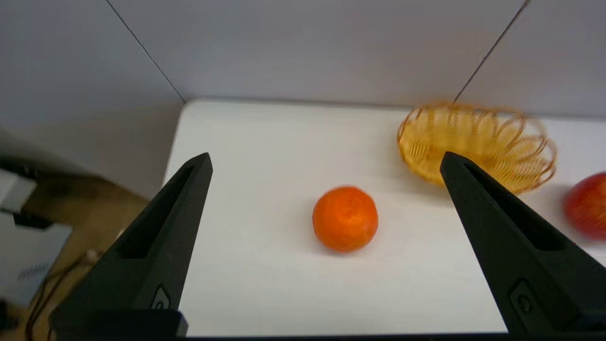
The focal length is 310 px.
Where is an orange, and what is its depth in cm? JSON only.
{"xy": [346, 218], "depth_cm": 32.5}
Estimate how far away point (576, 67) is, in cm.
34.5
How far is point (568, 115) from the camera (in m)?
0.43
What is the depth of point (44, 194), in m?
1.25
